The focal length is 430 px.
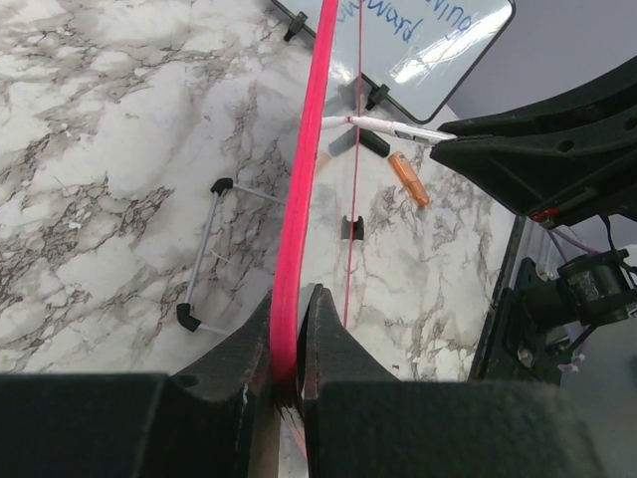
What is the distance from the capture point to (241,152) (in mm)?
462

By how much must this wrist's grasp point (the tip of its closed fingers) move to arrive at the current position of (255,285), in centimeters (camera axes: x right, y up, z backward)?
(-5.1, -2.2, -25.0)

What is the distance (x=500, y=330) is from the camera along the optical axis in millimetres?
566

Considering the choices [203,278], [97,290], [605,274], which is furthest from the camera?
[605,274]

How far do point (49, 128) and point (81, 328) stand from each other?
0.172m

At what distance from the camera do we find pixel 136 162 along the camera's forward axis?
38.6 cm

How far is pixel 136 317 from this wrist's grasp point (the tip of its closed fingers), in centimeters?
22.6

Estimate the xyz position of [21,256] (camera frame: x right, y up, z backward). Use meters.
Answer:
(-0.212, -0.012, -0.303)

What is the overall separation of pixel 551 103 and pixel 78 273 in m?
0.348

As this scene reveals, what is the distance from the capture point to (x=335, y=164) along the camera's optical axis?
53.9 cm

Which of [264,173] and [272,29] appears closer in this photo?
[264,173]

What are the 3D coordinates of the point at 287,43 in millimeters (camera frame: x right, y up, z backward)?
(-43, 270, -595)

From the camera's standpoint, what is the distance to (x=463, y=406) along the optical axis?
33 millimetres

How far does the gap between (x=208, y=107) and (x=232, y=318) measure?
23.6 cm

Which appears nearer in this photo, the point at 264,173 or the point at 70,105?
the point at 70,105

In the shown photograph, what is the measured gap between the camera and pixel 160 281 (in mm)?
351

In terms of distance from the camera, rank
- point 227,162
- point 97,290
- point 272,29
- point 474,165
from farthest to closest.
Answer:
point 272,29 → point 227,162 → point 97,290 → point 474,165

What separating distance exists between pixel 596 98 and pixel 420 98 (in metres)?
0.406

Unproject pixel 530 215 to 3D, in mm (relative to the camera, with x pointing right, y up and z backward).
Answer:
(149, 16, -301)

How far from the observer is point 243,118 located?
1.593ft

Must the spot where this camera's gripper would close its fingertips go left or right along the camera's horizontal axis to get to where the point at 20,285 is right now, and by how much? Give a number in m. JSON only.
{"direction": "left", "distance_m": 0.199}

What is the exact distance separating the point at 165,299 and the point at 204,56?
0.298 m

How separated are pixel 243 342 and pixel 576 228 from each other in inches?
36.13

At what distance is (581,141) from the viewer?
0.801ft

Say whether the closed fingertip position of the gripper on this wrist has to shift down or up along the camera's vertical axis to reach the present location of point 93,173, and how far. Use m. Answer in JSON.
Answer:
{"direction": "up", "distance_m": 0.075}

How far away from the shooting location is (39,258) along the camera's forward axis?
12.17 inches

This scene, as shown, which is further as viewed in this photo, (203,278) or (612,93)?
(203,278)
